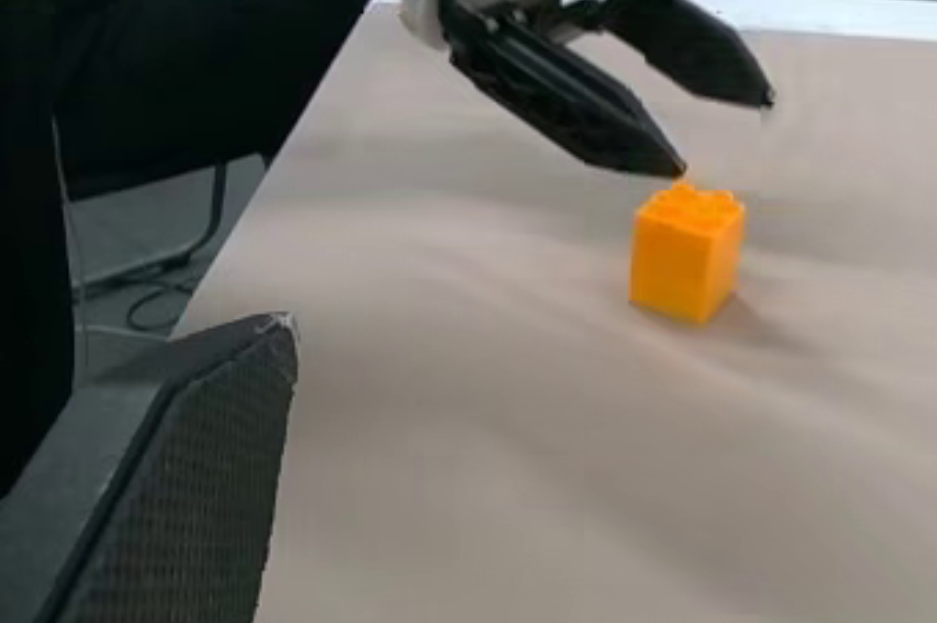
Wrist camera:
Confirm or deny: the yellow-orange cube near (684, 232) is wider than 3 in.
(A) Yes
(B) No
B

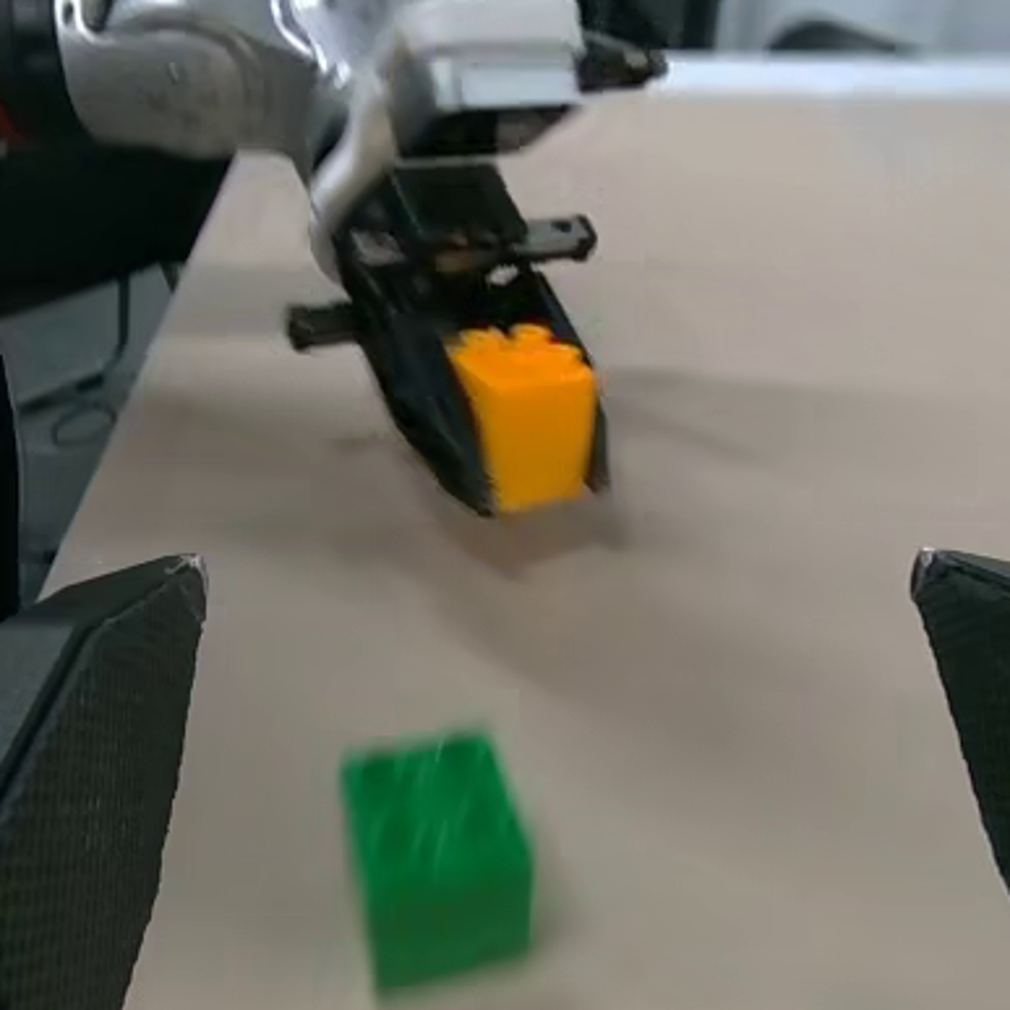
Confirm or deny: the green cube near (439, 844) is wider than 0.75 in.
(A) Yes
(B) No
A

